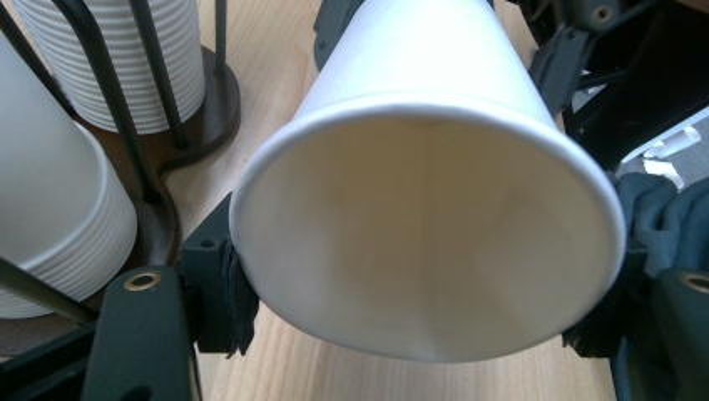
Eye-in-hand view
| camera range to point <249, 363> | 18 centimeters |
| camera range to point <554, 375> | 22 centimeters |
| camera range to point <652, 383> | 6 centimeters |
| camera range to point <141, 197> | 19 centimeters |
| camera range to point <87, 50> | 11 centimeters |
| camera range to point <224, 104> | 24 centimeters |
